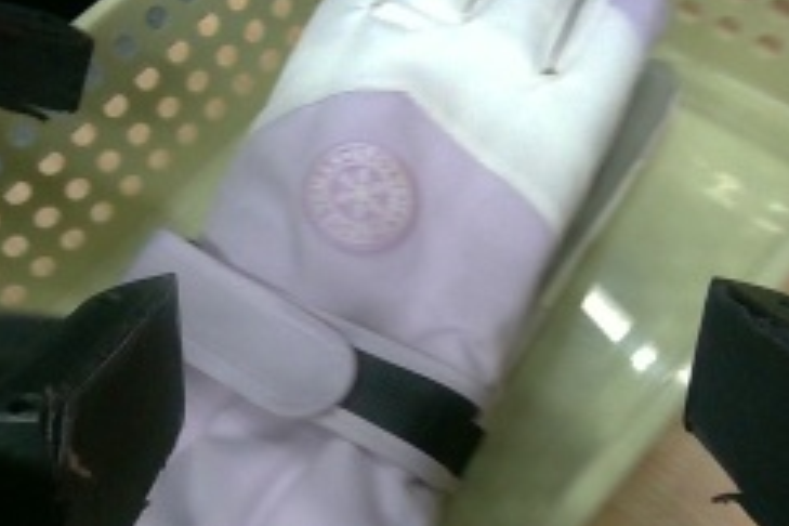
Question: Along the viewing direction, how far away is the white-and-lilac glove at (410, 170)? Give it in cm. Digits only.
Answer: 18.5

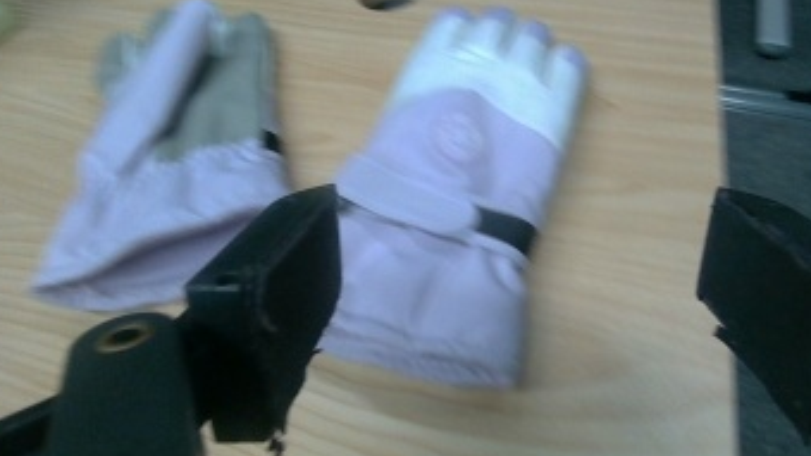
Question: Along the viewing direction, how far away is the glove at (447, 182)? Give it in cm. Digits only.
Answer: 24.1

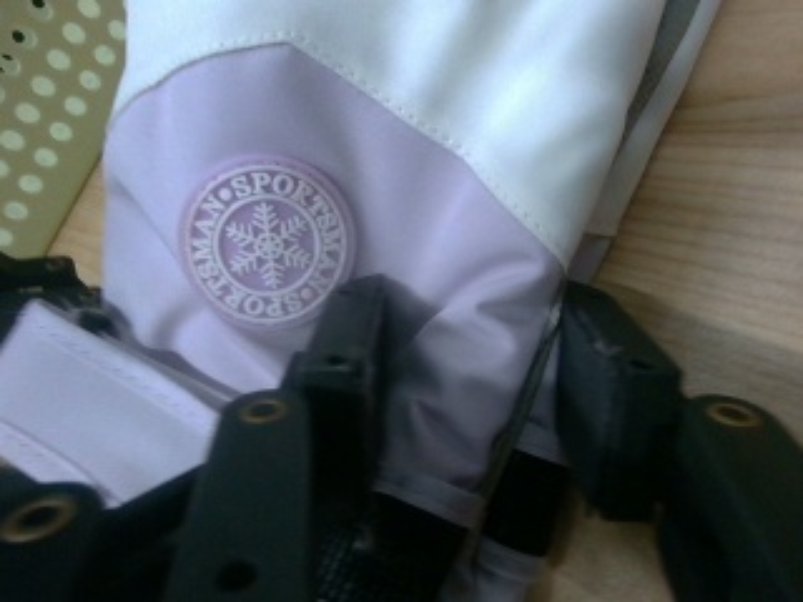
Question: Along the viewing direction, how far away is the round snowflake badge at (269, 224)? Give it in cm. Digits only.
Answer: 9.4

